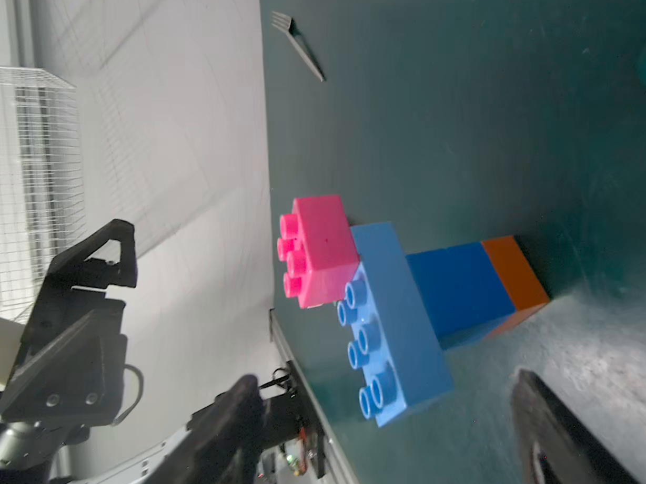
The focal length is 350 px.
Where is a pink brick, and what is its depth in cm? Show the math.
Location: (315, 247)
Endpoints: (307, 198), (326, 302)
Size in the image = sqrt((326 - 307)^2 + (302 - 198)^2) = 106 px
Real size: about 3.9 cm
Distance = focal length * real size / size in the image = 350 * 3.9 / 106 = 12.9 cm
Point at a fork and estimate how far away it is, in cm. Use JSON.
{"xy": [281, 20], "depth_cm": 57.0}
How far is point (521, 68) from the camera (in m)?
0.162
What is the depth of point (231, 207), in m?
0.888
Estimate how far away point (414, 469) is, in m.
0.250
